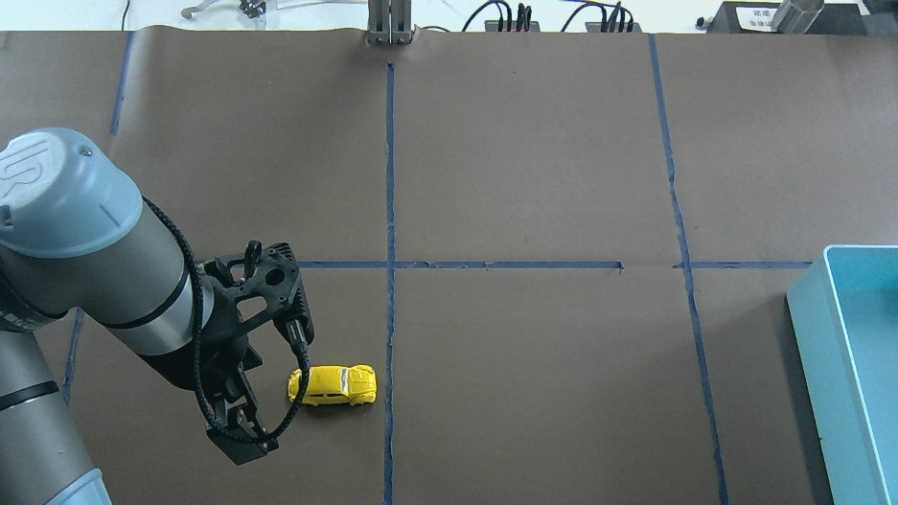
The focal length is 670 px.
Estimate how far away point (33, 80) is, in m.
0.998
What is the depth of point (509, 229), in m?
0.923
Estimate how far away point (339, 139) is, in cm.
97.3
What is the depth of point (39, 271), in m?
0.358
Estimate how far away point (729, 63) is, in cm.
102.3
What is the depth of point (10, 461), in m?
0.361
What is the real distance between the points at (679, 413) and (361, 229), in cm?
47.6
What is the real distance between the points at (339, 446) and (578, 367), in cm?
31.7
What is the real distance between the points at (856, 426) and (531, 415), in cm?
35.5
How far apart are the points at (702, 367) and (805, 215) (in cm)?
28.8
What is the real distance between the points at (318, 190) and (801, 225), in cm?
67.2
